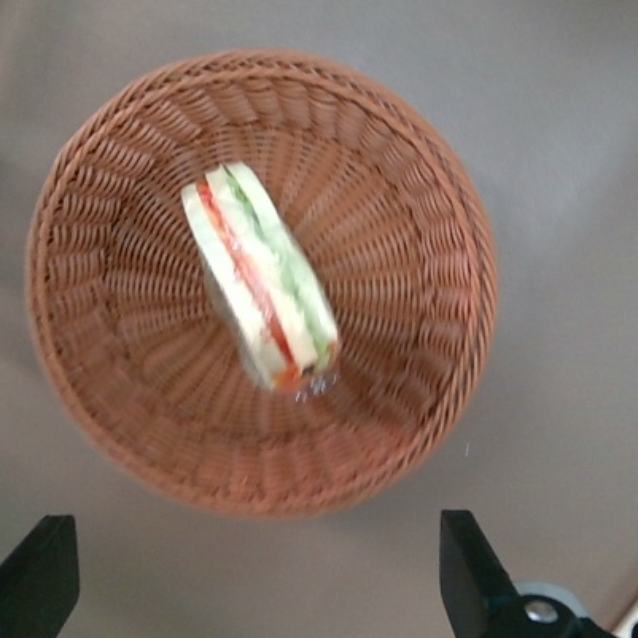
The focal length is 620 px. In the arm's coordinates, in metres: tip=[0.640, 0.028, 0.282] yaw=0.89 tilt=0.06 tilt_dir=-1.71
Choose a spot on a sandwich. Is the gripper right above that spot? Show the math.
Sandwich: pixel (260, 280)
Going straight down, the gripper lands at: (291, 338)
Error right in the picture ≈ -0.019 m
Error up in the picture ≈ 0.026 m
Picture right, in the arm's axes = (cos(yaw), sin(yaw)) = (cos(0.89), sin(0.89)) = (0.629, 0.777)
Picture up, in the arm's axes = (-sin(yaw), cos(yaw)) = (-0.777, 0.629)
Move = error right × picture right + error up × picture up = -0.019 × (0.629, 0.777) + 0.026 × (-0.777, 0.629) = (-0.032, 0.002) m
Goal = tip + move = (0.640, 0.028) + (-0.032, 0.002) = (0.608, 0.030) m
Length of the move = √((-0.032)² + 0.002²) = 0.032 m
Lined up (within 0.02 m)? 0.032 ≥ 0.02, so no
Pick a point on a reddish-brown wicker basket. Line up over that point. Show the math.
Reddish-brown wicker basket: pixel (105, 320)
Going straight down, the gripper lands at: (291, 338)
Error right in the picture ≈ -0.138 m
Error up in the picture ≈ -0.018 m (as if seen from straight overhead; perspective puts the point's pixel above the landing spot)
Picture right, in the arm's axes = (cos(yaw), sin(yaw)) = (cos(0.89), sin(0.89)) = (0.629, 0.777)
Picture up, in the arm's axes = (-sin(yaw), cos(yaw)) = (-0.777, 0.629)
Move = error right × picture right + error up × picture up = -0.138 × (0.629, 0.777) + (-0.018) × (-0.777, 0.629) = (-0.073, -0.119) m
Goal = tip + move = (0.640, 0.028) + (-0.073, -0.119) = (0.567, -0.091) m
Length of the move = √((-0.073)² + (-0.119)²) = 0.140 m
Lined up to begin with (within 0.02 m)? 0.140 ≥ 0.02, so no
